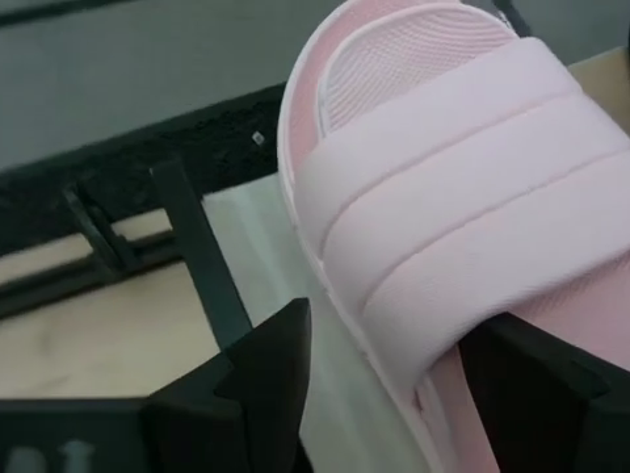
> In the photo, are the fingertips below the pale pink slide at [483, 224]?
yes
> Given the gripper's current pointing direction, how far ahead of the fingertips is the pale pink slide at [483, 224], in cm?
1.3cm
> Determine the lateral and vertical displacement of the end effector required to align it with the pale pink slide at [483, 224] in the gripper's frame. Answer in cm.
2.8cm right, 2.1cm up
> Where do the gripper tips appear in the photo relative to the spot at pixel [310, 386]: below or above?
above
